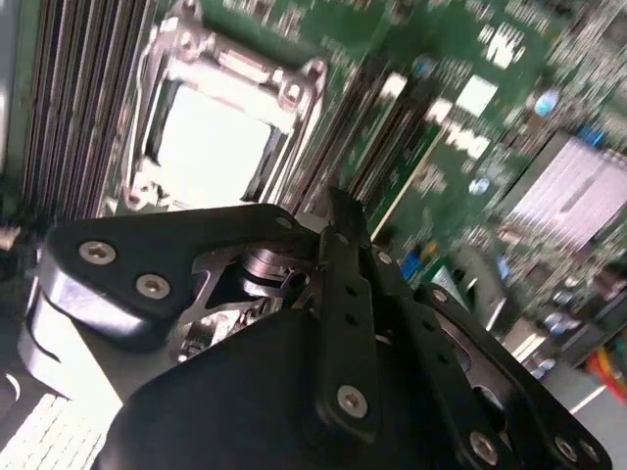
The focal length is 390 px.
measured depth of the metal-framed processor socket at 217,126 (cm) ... 17.1
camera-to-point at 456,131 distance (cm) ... 17.5
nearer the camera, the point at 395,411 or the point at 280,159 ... point at 395,411
